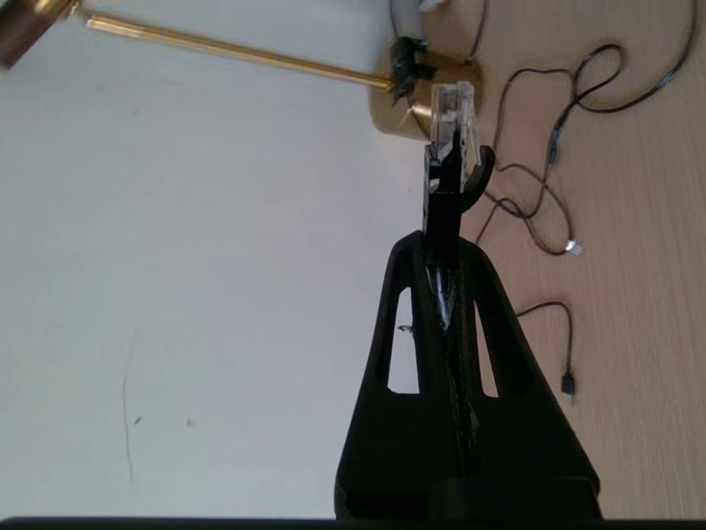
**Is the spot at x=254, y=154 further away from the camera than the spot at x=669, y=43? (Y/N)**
Y

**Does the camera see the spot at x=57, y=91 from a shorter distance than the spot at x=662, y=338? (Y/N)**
N

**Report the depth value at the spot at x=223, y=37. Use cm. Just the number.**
59.5

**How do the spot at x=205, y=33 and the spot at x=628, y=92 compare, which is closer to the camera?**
spot at x=628, y=92

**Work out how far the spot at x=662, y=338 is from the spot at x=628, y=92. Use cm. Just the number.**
22.9

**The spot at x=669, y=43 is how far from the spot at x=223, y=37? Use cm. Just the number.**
48.0

